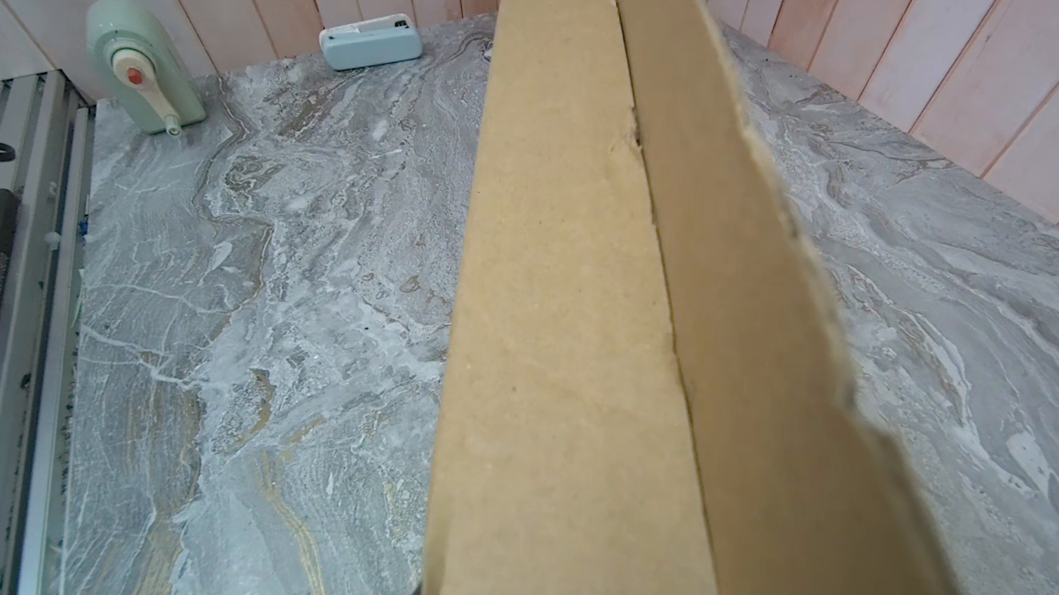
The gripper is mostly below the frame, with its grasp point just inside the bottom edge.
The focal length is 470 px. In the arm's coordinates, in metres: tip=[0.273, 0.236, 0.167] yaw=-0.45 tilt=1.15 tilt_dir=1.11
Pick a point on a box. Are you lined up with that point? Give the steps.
Box: at (690, 575)
Spot straight below the gripper: (565, 585)
Offset right in the image ≈ 0.018 m
Offset up in the image ≈ -0.005 m (measured parallel to the ground, though from here the point appears above the landing spot)
Image right, in the arm's axes = (cos(yaw), sin(yaw)) = (cos(-0.45), sin(-0.45)) = (0.900, -0.435)
Image up, in the arm's axes = (-sin(yaw), cos(yaw)) = (0.435, 0.900)
Move = offset right · image right + offset up · image up = 0.018 · (0.900, -0.435) + (-0.005) · (0.435, 0.900) = (0.014, -0.012) m
New position = tip + move = (0.273, 0.236) + (0.014, -0.012) = (0.287, 0.224) m
Length of the move = √(0.014² + (-0.012)²) = 0.018 m
Lined up (within 0.02 m)? 0.018 < 0.02, so yes
